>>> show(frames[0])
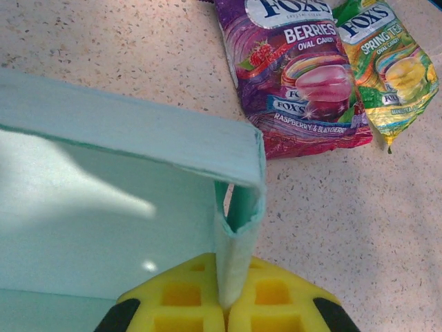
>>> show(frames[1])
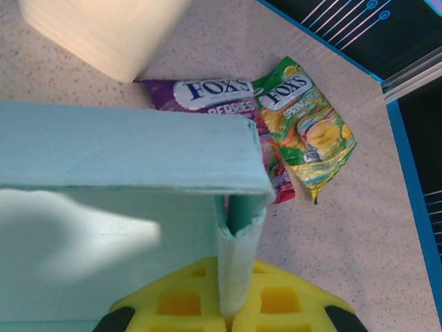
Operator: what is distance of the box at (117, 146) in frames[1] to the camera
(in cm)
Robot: About 6.2 cm.
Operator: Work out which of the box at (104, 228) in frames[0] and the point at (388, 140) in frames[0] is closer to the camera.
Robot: That would be the box at (104, 228) in frames[0].
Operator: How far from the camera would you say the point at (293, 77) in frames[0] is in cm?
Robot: I'd estimate 22.1 cm.
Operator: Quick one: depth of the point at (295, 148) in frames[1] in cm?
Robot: The camera is 34.9 cm from the point at (295, 148) in frames[1].
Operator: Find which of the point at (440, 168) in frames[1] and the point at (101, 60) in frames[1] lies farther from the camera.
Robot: The point at (440, 168) in frames[1], it's more distant.
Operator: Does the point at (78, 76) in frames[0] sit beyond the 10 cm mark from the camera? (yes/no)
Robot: yes
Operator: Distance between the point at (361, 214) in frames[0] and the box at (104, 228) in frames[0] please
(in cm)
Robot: My estimate is 23.7 cm.
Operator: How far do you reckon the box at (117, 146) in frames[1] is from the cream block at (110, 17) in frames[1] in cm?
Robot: Around 20.0 cm, point to point.
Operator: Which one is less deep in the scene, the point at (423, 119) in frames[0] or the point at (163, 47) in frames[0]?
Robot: That's the point at (163, 47) in frames[0].
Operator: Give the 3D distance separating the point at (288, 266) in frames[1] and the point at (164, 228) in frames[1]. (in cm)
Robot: It's about 22.4 cm.
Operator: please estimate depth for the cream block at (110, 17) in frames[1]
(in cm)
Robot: Approximately 21.9 cm.
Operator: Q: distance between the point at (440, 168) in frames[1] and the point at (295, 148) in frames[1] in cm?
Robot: ~39.0 cm
